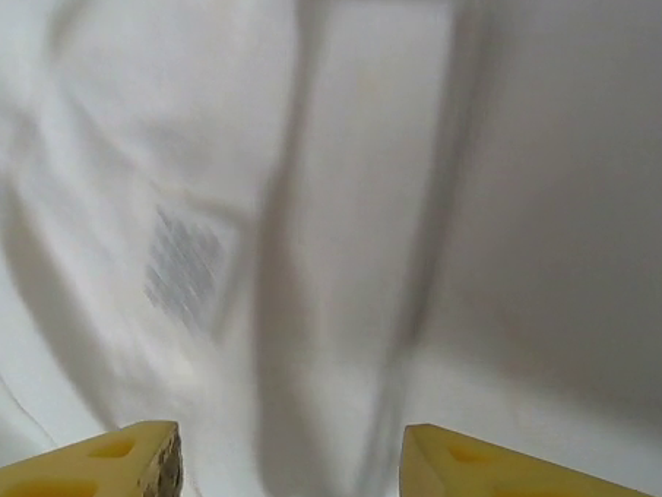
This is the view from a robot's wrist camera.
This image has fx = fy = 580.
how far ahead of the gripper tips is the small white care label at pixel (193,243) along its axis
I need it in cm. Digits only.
7.6
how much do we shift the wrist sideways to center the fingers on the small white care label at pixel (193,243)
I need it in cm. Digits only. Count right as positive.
-2.7
